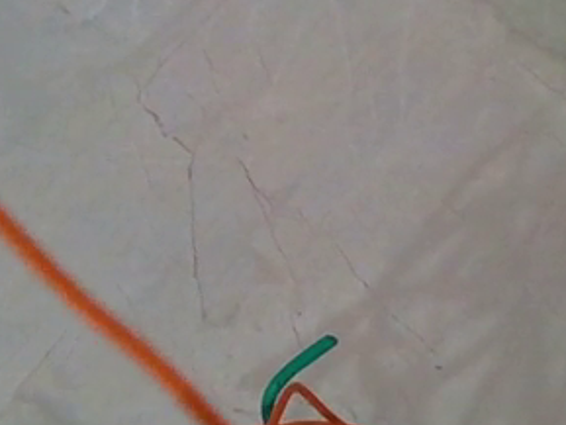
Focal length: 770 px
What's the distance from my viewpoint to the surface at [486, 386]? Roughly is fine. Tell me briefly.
Depth: 19cm.
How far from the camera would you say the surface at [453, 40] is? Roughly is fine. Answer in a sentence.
The camera is 26cm from the surface at [453, 40].
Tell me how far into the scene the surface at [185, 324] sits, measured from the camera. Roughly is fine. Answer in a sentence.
I'd estimate 21cm.
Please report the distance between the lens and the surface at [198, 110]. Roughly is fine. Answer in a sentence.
I'd estimate 26cm.
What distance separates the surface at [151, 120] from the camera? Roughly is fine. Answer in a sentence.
I'd say 26cm.
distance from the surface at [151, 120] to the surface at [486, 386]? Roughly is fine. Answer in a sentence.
I'd say 14cm.
